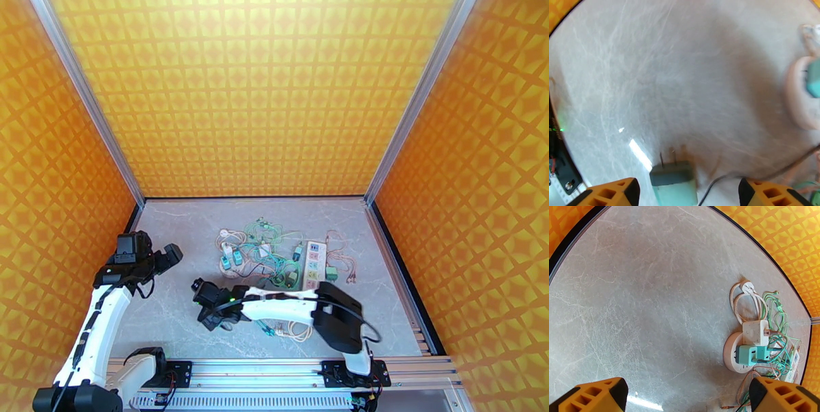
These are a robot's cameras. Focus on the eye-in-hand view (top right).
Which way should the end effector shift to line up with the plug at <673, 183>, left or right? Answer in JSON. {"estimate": "left"}
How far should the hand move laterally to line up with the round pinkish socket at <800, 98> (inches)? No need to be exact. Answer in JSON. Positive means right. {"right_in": 5}
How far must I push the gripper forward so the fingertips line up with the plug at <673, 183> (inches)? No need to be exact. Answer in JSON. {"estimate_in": 1}
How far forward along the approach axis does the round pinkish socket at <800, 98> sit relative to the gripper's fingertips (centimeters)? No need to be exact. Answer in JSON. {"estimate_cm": 6}
